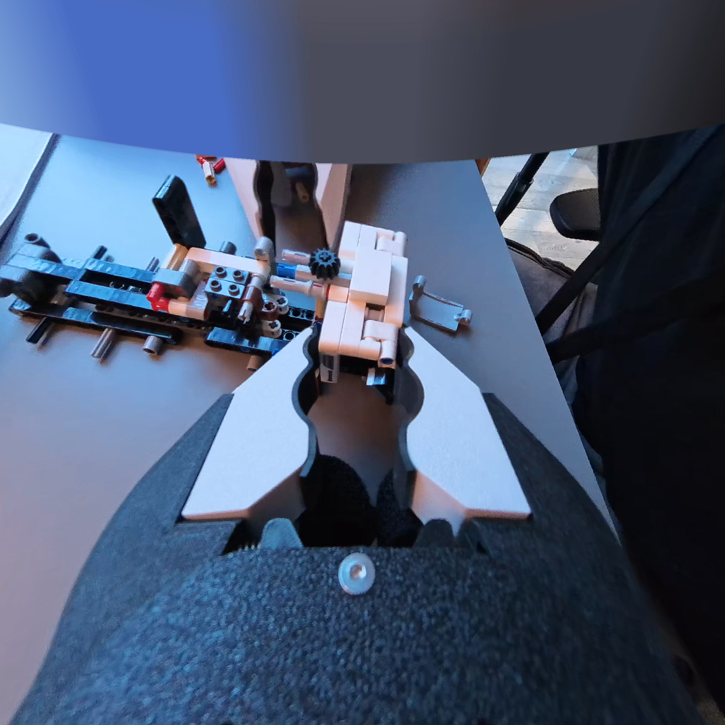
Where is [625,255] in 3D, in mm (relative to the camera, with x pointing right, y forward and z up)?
(187, 216, 76)

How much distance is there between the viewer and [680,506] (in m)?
0.179

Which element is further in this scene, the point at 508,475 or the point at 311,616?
the point at 508,475

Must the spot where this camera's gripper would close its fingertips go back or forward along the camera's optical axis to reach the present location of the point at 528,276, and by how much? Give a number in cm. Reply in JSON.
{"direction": "forward", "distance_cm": 23.9}

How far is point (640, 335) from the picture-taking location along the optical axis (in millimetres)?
198

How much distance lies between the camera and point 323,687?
0.039 m

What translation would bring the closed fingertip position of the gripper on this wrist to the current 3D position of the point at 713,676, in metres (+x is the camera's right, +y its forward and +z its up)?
(0.215, 0.034, -0.207)

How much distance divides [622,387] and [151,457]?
295 mm

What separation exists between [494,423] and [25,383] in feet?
0.706

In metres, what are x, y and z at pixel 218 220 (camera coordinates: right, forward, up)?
(-0.105, 0.221, 0.103)

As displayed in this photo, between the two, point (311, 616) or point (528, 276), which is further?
point (528, 276)

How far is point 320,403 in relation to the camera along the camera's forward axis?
0.172m

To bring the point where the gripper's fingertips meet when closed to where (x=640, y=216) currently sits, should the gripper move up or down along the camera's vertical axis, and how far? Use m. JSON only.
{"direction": "up", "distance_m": 0.082}

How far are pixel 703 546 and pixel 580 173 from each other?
2413mm

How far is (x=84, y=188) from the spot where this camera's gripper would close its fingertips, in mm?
233

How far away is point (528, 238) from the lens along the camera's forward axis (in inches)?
58.94

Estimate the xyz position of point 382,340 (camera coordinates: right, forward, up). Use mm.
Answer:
(8, 122, 9)

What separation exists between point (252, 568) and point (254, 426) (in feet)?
0.125

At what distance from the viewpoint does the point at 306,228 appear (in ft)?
0.758

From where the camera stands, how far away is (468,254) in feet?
0.809

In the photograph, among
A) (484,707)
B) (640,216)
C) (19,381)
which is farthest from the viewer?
(640,216)

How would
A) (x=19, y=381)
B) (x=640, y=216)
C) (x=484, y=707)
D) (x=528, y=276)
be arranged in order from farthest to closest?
1. (x=528, y=276)
2. (x=640, y=216)
3. (x=19, y=381)
4. (x=484, y=707)

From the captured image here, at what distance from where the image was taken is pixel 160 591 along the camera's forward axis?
5.1cm

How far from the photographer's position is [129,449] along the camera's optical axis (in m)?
0.146

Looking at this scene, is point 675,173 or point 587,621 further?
point 675,173

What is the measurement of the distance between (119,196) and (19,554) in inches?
8.63

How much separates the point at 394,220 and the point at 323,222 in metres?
0.099
